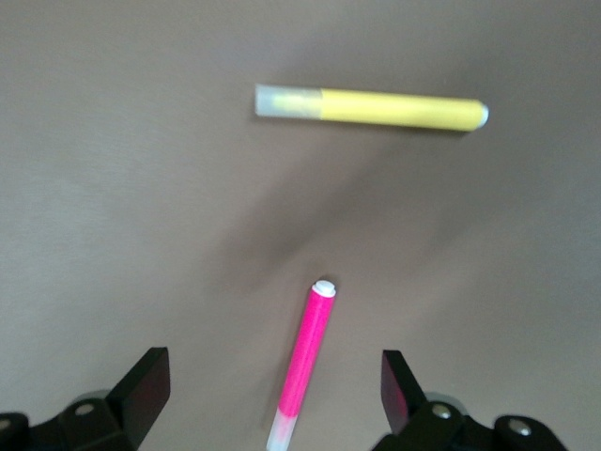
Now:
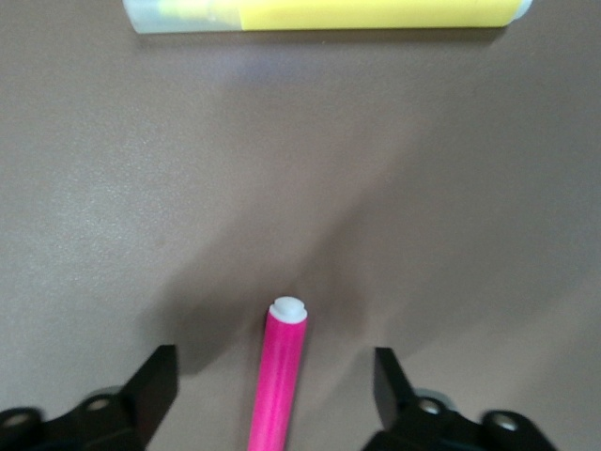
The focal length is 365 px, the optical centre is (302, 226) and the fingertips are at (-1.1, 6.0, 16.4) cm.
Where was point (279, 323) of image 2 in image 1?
[318, 296]
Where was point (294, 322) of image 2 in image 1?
[327, 297]
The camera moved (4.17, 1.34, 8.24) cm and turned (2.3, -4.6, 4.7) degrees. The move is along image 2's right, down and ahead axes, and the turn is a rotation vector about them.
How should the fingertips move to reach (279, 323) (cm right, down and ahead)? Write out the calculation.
Same point in image 1: (318, 296)
Lens distortion: small
Corrected for the turn = (318, 296) rotated by (-2.3, 4.6, -4.7) degrees = (354, 309)
Disparity in x = 354 − 279 = 75 px
Pixels from centre = 354 − 302 = 52 px
Depth = (focal length × move right − pixels from centre × move ahead) / disparity = (365 × 4.17 − 52 × 8.24) / 75 = (1522.05 − 428.48) / 75 = 1093.57 / 75 = 14.6 cm
Right of the camera = (x − centre x) × depth / focal length = (279 − 302) × 14.6 / 365 = -0.9 cm
Down from the camera = (y − centre y) × depth / focal length = (323 − 226) × 14.6 / 365 = 3.9 cm
Offset = (right, down, depth) − fingertips = (-0.9, 3.9, 14.6) − (-1.1, 6.0, 16.4) = (0.2, -2.1, -1.8) cm
Between the fingers? no
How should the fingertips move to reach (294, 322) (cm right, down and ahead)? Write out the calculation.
Same point in image 1: (327, 297)
Lens distortion: small
Corrected for the turn = (327, 297) rotated by (-2.3, 4.6, -4.7) degrees = (363, 310)
Disparity in x = 363 − 294 = 69 px
Pixels from centre = 363 − 302 = 61 px
Depth = (focal length × move right − pixels from centre × move ahead) / disparity = (365 × 4.17 − 61 × 8.24) / 69 = (1522.05 − 502.64) / 69 = 1019.41 / 69 = 14.8 cm
Right of the camera = (x − centre x) × depth / focal length = (294 − 302) × 14.8 / 365 = -0.3 cm
Down from the camera = (y − centre y) × depth / focal length = (322 − 226) × 14.8 / 365 = 3.9 cm
Offset = (right, down, depth) − fingertips = (-0.3, 3.9, 14.8) − (-1.1, 6.0, 16.4) = (0.8, -2.1, -1.6) cm
Between the fingers? no
